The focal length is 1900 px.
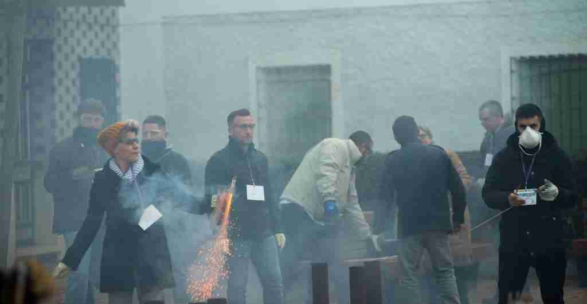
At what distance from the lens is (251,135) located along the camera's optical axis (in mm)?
15360

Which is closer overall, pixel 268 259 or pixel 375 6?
pixel 268 259

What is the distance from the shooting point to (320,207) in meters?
16.9

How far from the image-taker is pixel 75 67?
27036mm

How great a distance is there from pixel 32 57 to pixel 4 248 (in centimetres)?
571

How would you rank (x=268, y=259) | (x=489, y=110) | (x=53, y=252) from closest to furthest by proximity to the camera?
(x=268, y=259)
(x=489, y=110)
(x=53, y=252)

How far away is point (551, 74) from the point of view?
83.9 ft

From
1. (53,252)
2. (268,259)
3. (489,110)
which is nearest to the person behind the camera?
(268,259)

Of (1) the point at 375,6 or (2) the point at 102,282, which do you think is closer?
(2) the point at 102,282

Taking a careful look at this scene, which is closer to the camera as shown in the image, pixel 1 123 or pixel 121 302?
pixel 121 302

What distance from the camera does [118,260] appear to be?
12112 mm

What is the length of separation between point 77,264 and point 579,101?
14.0 metres

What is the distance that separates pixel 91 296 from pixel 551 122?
35.6 feet

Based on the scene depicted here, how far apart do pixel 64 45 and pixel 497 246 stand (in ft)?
31.8

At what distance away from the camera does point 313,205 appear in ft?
55.5

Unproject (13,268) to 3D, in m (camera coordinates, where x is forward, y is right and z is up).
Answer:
(4.80, -0.71, -0.29)

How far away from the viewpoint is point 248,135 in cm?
1517

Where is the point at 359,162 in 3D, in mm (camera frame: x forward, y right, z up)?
(17041, 589, -95)

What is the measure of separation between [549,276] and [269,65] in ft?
49.8

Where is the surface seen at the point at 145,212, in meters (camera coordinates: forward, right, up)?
(12.17, -0.95, -0.39)

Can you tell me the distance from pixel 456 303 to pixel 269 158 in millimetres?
11037

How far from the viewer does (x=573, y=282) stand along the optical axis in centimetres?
1976

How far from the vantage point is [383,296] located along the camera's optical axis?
16.1 m
